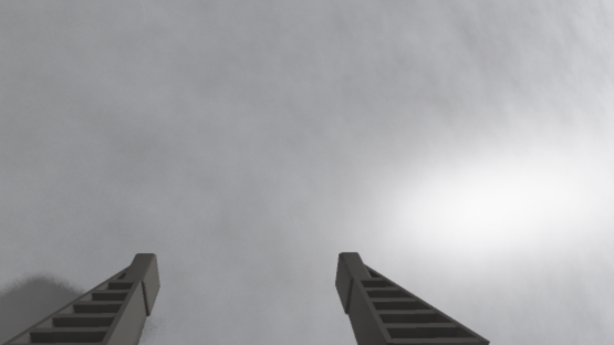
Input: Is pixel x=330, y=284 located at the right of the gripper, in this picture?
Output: yes
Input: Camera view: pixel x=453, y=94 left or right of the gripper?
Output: right
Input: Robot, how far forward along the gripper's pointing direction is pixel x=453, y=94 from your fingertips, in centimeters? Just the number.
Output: 18.9
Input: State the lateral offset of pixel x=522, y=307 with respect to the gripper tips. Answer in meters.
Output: right by 0.230
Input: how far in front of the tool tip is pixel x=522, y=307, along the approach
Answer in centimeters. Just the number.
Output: 9.2
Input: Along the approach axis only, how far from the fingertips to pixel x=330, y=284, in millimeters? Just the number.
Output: 45
